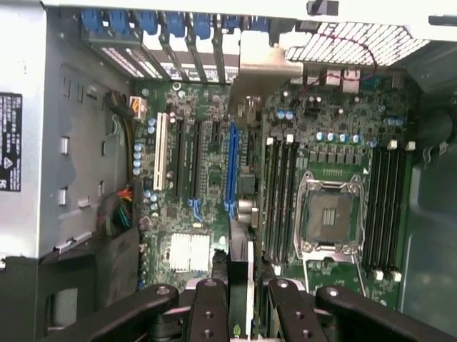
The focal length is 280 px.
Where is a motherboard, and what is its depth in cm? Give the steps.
Pixel: (323, 167)
Endpoints: (134, 173), (407, 192)
Size in the image = √((407 - 134)² + (192 - 173)²) = 274 px
Physical size ≈ 31.5 cm
Distance = focal length × physical size / size in the image = 280 × 31.5 / 274 = 32.2 cm
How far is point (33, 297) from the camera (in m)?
0.186
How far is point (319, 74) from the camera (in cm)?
30.1
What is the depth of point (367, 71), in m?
0.293
